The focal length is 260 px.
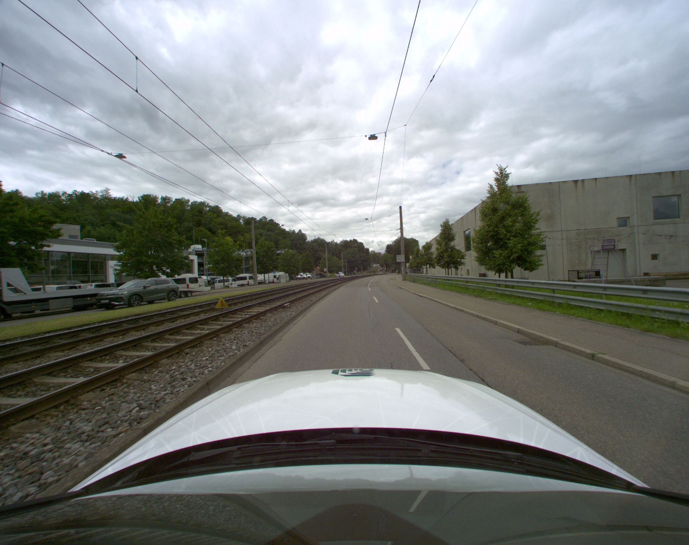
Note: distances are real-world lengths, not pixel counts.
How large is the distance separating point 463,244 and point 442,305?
873 inches

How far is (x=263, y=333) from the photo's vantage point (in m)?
5.97

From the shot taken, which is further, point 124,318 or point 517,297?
point 517,297

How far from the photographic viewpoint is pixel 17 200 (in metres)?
15.5

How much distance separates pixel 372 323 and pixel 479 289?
999 cm

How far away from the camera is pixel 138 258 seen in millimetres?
24041

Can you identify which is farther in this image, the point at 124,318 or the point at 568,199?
the point at 568,199

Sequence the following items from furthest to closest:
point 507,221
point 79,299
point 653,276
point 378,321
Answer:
point 653,276
point 79,299
point 507,221
point 378,321

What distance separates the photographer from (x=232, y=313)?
10415 mm

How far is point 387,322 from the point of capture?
7.82 meters

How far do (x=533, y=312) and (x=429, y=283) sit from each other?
51.1 ft

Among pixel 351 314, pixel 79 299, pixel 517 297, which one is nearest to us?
pixel 351 314

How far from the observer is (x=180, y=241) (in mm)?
27829

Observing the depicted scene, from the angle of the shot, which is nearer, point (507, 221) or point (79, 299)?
point (507, 221)

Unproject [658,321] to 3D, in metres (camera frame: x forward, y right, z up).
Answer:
(5.95, 7.13, -1.14)

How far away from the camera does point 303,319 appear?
842 centimetres

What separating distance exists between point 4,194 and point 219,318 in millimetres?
18337

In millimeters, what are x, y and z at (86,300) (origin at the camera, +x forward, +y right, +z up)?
(15069, -15345, -1689)

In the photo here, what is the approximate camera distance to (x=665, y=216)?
22015mm

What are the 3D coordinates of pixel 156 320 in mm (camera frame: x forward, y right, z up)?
(8672, -6474, -1638)

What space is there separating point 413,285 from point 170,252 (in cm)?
2582

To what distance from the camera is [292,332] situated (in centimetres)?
664

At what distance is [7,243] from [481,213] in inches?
1095
